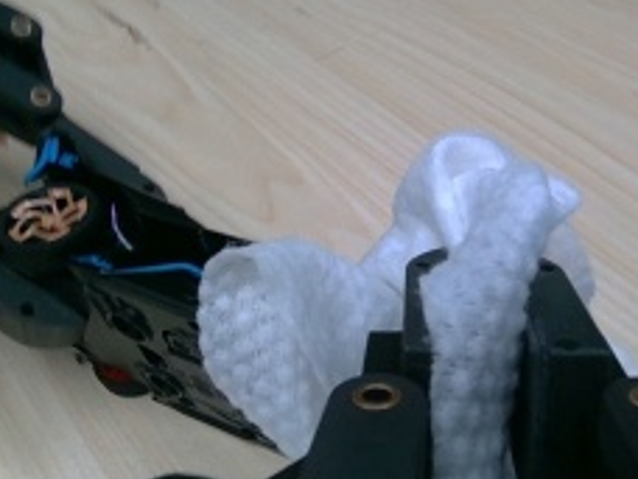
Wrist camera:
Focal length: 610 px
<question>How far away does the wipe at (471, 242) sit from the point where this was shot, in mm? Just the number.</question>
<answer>86</answer>
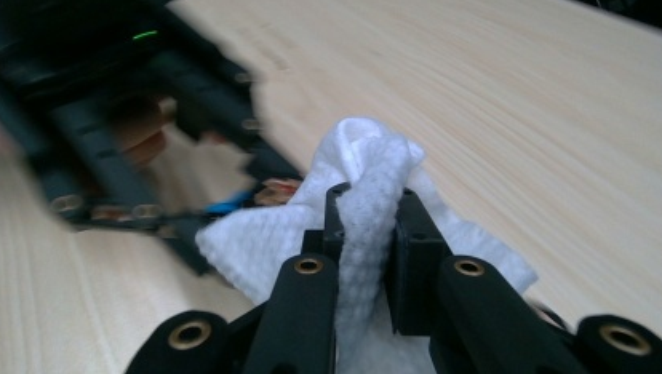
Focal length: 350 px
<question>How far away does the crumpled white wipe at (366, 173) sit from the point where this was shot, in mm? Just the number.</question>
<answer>90</answer>
